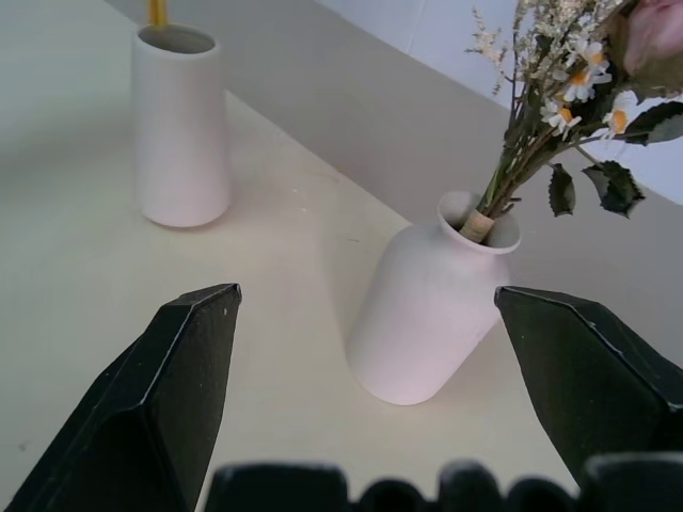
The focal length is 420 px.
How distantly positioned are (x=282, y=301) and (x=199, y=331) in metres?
0.253

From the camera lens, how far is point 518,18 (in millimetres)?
190

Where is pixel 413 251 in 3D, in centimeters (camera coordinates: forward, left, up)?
(22.9, -4.2, 0.2)

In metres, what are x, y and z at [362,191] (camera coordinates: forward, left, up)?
(0.453, -0.028, 0.069)

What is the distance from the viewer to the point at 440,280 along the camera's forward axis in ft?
0.719

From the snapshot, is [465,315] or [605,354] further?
[465,315]

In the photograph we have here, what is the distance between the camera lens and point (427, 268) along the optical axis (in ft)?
0.728

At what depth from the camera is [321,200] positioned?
0.427 metres

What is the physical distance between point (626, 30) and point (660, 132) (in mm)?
39

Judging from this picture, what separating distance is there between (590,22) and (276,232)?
275 millimetres

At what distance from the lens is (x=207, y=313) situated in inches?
3.15

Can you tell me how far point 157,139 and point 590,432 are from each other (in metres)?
0.305

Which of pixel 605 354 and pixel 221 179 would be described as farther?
pixel 221 179

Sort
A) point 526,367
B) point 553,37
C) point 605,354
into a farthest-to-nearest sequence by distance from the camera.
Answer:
point 553,37 → point 526,367 → point 605,354

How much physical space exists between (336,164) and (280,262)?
6.85 inches

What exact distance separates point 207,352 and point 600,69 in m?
0.174

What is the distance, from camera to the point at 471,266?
0.212 m

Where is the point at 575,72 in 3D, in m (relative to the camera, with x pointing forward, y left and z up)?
(0.163, -0.093, 0.072)

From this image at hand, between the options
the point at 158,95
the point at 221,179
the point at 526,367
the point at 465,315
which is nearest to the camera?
the point at 526,367

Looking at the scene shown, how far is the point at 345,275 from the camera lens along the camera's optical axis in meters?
0.361

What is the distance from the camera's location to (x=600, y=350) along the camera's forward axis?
68 millimetres

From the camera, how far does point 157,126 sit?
29.1 cm

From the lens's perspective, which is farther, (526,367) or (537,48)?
(537,48)
